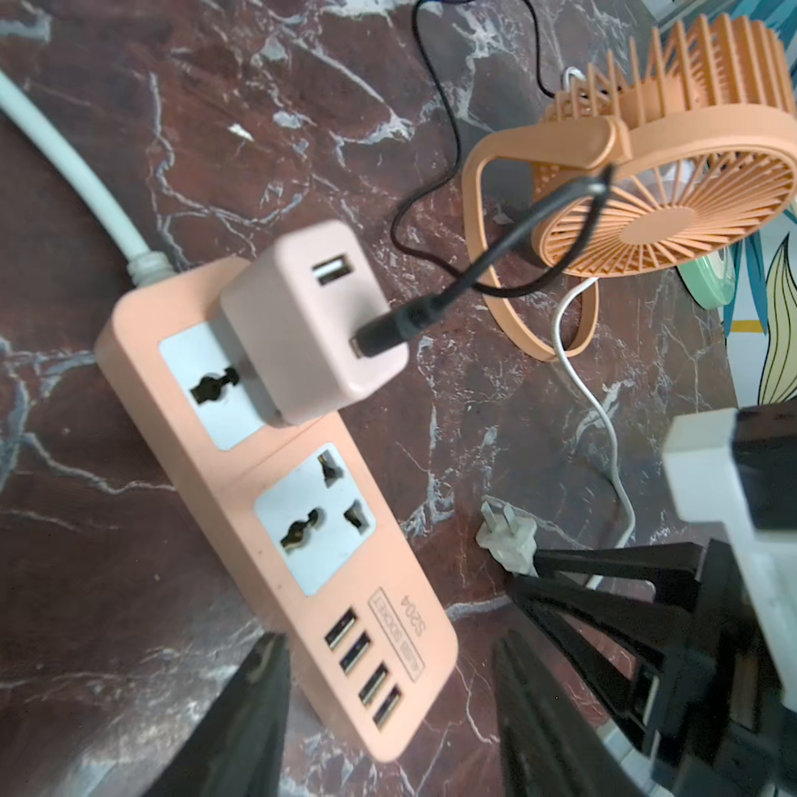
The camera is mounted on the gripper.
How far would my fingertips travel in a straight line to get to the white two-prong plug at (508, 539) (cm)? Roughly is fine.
About 16 cm.
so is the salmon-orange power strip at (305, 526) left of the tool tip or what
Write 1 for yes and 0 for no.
1
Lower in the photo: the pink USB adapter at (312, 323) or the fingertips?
The fingertips.
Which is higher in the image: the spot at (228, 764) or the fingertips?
The fingertips.
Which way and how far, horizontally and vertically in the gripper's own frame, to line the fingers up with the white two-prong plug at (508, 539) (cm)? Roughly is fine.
Right: 6 cm / down: 8 cm.
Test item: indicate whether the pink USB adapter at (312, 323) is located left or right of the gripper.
Left.
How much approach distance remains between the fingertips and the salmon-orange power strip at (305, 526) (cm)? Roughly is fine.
About 5 cm.
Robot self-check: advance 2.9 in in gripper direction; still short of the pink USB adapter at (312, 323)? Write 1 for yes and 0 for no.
0
